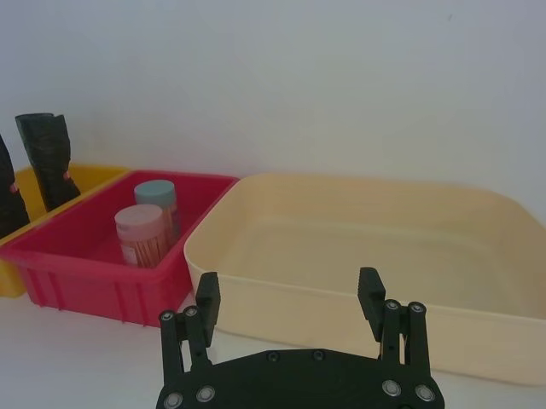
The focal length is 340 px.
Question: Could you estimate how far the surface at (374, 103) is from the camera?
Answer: 42.4 cm

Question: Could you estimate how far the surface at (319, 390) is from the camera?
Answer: 10.0 cm

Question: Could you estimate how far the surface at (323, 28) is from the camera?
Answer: 40.2 cm

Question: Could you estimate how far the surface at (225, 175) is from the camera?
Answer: 51.5 cm

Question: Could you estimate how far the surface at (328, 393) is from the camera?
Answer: 9.8 cm

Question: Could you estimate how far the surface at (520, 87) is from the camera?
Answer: 37.1 cm

